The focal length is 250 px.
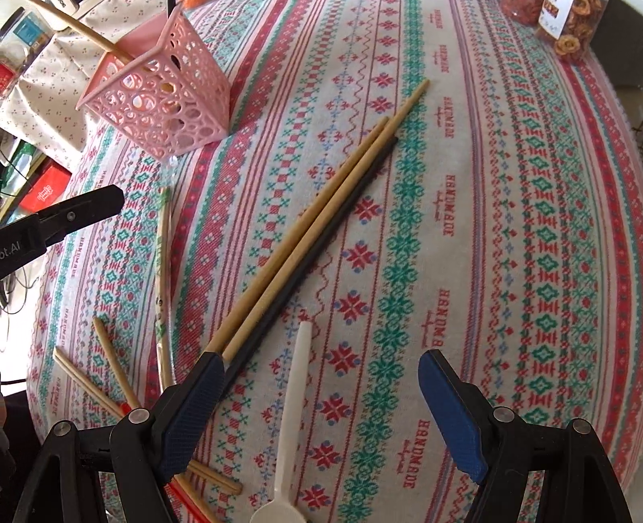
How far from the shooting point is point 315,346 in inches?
6.35

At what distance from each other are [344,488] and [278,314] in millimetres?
111

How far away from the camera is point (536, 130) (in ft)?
0.527

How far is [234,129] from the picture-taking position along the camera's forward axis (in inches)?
8.23

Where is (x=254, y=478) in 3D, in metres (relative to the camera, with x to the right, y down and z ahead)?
(-0.042, 0.128, 0.147)

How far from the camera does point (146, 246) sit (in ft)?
0.659

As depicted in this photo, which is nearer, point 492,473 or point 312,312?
point 492,473

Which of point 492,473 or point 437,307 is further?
point 437,307

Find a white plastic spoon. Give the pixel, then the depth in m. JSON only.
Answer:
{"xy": [295, 398], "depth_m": 0.156}

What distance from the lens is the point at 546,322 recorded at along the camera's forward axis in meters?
0.136

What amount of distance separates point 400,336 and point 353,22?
0.286m

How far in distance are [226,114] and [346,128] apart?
99mm

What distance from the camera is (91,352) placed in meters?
0.193

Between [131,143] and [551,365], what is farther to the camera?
[131,143]

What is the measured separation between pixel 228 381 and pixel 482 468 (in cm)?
14.6

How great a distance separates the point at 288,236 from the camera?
0.175m

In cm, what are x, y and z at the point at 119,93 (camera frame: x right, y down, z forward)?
(-13.1, -11.4, 13.3)

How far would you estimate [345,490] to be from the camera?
0.445 ft
